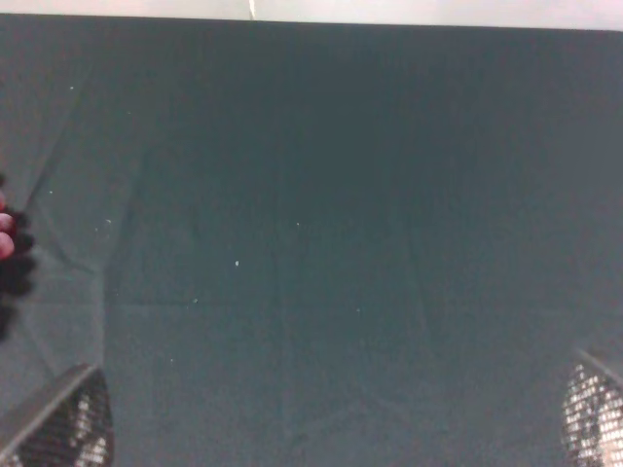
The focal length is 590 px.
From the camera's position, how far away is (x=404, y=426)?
0.37 meters

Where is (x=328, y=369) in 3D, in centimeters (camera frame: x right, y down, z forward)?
(1.0, 8.9, 39.4)

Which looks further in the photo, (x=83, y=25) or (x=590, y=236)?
(x=83, y=25)

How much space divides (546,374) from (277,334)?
18.0 centimetres

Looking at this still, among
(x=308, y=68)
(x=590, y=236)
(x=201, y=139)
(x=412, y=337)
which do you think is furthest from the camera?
(x=308, y=68)

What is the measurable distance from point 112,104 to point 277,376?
322 millimetres

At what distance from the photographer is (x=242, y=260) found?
0.45 m

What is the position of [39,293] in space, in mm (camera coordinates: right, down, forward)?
(-195, 42, 427)

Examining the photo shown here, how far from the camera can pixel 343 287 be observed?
43.5 cm

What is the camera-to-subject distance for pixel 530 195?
0.50 m

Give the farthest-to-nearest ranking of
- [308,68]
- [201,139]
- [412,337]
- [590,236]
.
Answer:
1. [308,68]
2. [201,139]
3. [590,236]
4. [412,337]

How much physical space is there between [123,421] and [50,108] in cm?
32.5

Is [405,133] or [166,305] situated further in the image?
[405,133]

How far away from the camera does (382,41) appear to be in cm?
64.1

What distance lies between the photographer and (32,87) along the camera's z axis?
575 mm

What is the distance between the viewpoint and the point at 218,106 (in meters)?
0.56

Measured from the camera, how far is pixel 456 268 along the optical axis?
0.45 m

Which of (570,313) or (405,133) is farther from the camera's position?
(405,133)

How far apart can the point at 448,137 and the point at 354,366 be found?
0.25 meters

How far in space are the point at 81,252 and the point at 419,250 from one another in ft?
0.84

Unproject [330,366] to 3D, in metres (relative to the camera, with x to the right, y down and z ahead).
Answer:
(0.011, 0.088, 0.395)

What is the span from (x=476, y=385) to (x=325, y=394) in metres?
0.10

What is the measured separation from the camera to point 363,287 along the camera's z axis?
435mm
